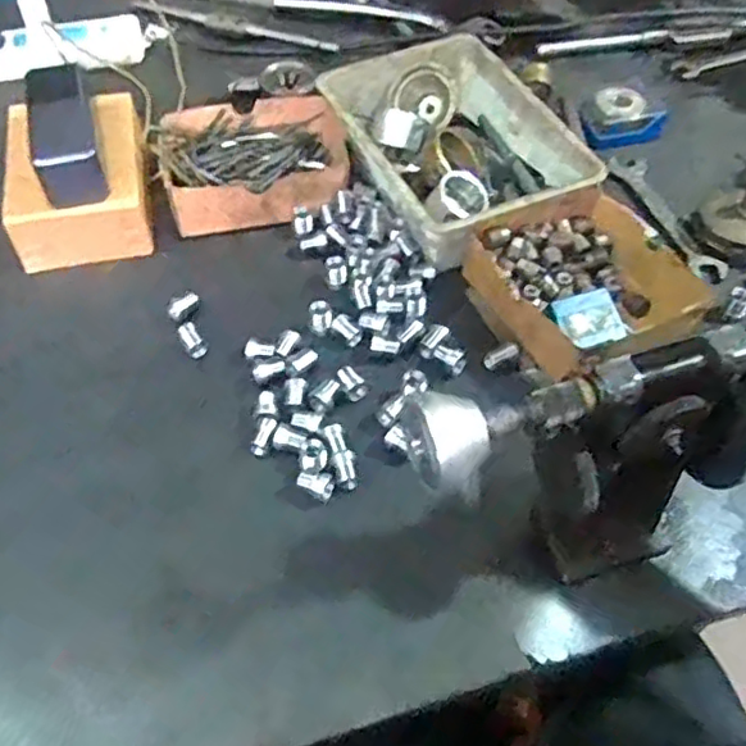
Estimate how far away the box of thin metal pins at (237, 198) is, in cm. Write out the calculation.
Edge pixels: (162, 176), (349, 175)
Actual size ≈ 17.7 cm
Size in the image = √((349 - 162)² + (176 - 175)²) = 187 px
Focal length ≈ 740 px
Distance = focal length × actual size / size in the image = 740 × 17.7 / 187 = 70.0 cm
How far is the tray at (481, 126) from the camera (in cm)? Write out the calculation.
Edge pixels: (350, 63), (457, 266)
Actual size ≈ 21.9 cm
Size in the image = √((457 - 350)² + (266 - 63)²) = 229 px
Distance = focal length × actual size / size in the image = 740 × 21.9 / 229 = 70.8 cm
